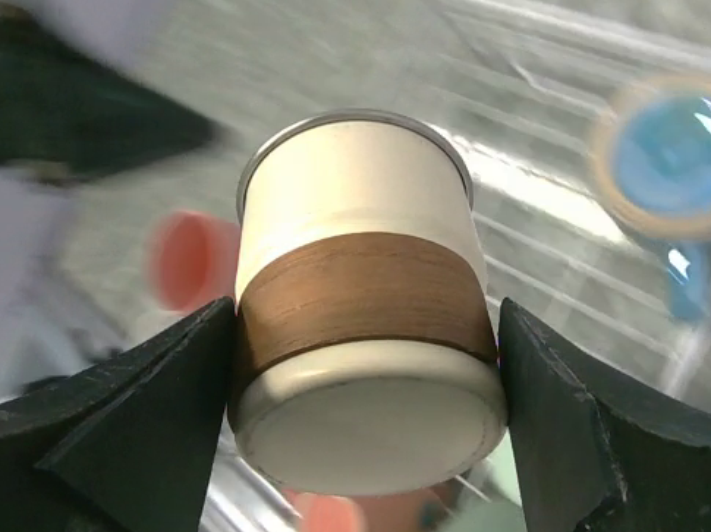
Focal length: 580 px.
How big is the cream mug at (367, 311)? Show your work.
Real size ≈ 9.9 cm
Edges: (367, 110), (367, 494)
Size in pixels = 494 - 110 = 384 px
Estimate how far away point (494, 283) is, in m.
0.479
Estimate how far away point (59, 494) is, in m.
0.072
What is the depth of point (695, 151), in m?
0.274
